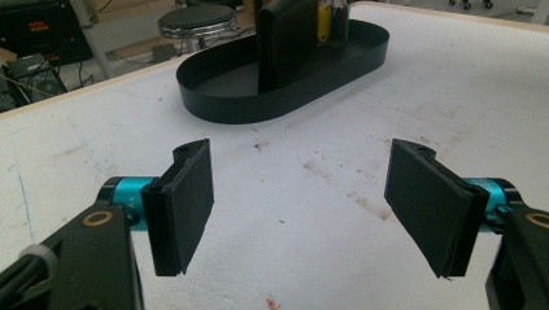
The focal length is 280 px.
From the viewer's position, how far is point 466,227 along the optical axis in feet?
0.231

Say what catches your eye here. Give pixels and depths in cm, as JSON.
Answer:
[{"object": "tray", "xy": [214, 97], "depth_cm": 26.2}]

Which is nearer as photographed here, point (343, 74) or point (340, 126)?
point (340, 126)

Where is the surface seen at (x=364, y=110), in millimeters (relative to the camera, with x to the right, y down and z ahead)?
(90, -44, 283)

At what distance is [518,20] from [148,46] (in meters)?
3.087

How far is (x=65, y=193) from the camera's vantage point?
21.5 centimetres

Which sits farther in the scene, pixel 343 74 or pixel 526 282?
pixel 343 74

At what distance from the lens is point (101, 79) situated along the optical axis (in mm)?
1772

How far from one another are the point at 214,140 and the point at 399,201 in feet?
0.617

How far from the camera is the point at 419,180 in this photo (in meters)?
0.088

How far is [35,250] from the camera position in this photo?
0.061m

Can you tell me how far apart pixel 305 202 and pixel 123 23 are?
176.0 cm

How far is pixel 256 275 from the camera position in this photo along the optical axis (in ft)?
0.514

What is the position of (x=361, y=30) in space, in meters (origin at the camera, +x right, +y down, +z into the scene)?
(0.130, -0.186, 0.416)

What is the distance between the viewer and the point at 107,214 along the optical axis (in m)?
0.068

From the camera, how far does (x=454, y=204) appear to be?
7.2cm

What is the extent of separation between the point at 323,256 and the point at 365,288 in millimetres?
28
